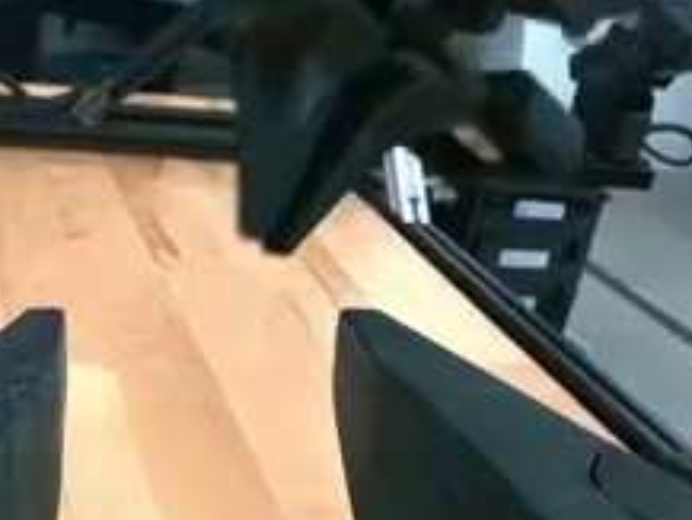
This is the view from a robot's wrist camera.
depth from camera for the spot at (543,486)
about 2.9 inches
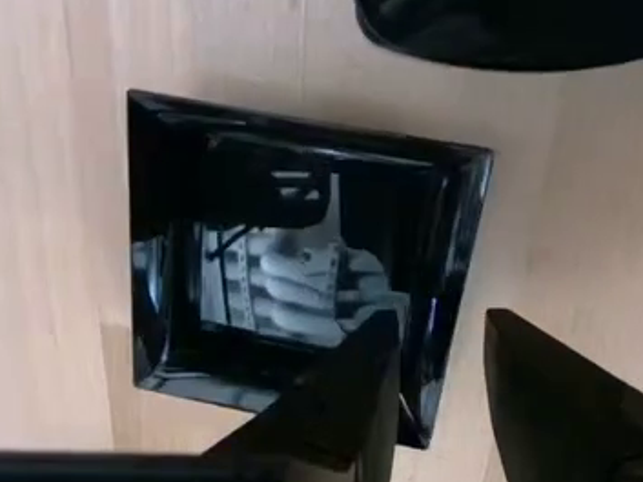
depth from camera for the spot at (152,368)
about 4.8 inches
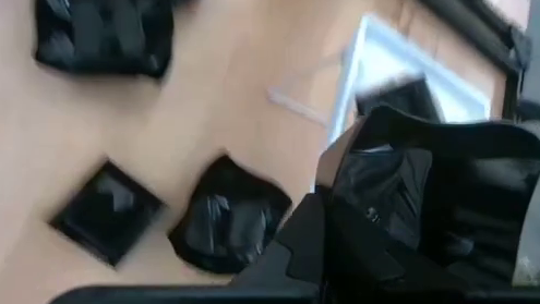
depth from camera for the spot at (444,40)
about 19.7 inches
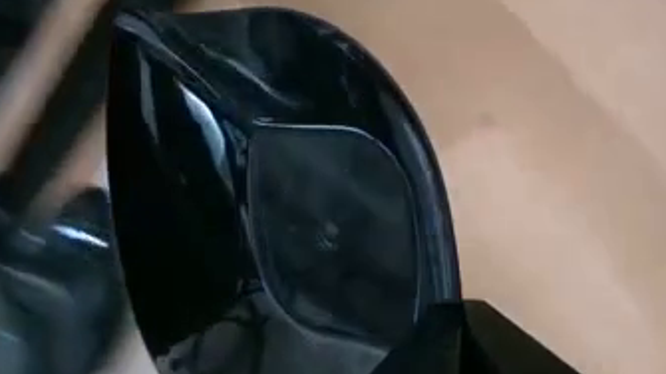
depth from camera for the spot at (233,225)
about 5.6 inches
